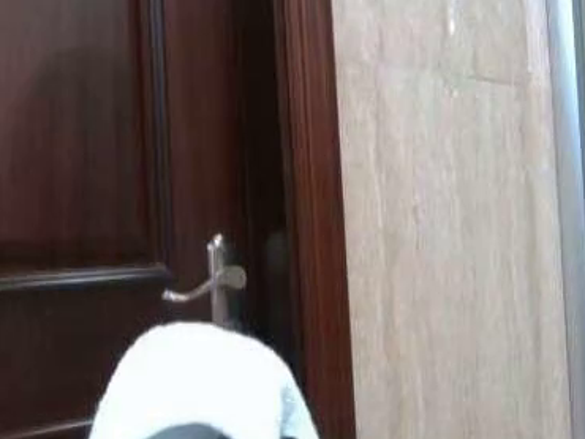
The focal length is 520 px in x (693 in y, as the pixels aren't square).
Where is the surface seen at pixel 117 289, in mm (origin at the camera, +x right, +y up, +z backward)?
(-213, -64, -603)

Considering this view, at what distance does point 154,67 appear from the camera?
0.663 m

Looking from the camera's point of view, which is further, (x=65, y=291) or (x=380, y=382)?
(x=380, y=382)

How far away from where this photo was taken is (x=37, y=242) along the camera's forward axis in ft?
1.837

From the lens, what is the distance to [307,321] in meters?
0.626

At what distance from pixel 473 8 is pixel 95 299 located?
659 mm

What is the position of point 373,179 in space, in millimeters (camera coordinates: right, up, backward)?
(106, 39, -717)

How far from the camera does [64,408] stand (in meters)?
0.555

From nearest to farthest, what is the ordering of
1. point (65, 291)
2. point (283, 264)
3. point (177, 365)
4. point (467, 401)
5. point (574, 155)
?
point (177, 365) → point (65, 291) → point (283, 264) → point (467, 401) → point (574, 155)

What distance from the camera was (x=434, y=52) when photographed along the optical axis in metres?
0.804

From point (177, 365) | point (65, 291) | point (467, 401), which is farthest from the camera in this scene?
point (467, 401)

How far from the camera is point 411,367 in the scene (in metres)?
0.722

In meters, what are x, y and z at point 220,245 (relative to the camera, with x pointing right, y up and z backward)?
(-0.097, -0.026, -0.678)

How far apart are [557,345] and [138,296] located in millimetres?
694

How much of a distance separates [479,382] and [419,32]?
15.63 inches

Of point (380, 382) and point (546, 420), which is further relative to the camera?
point (546, 420)

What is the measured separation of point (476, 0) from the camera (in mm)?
868

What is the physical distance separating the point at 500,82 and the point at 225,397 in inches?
31.99

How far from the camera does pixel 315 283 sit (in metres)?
0.634

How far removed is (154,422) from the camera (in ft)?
0.530

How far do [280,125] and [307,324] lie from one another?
0.191 metres

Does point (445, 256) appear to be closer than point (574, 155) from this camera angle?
Yes

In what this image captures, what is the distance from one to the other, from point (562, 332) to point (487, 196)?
238mm
